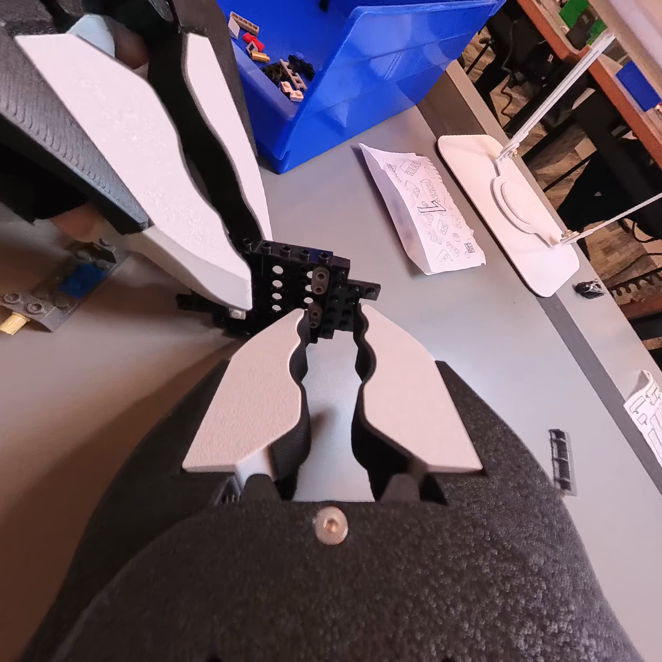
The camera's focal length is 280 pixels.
Can you tell me which is farther away, the counter @ (448, 322) or pixel (467, 143)? Tell me briefly.

Pixel (467, 143) is deeper.

The black brick assembly @ (286, 283) or the blue bin @ (358, 107), which one's closer? Tell me briefly.

That would be the black brick assembly.

What is the depth value of pixel (438, 42)? Report lengths in centimetres. Round it. Tell me briefly.

I'd estimate 22 cm.

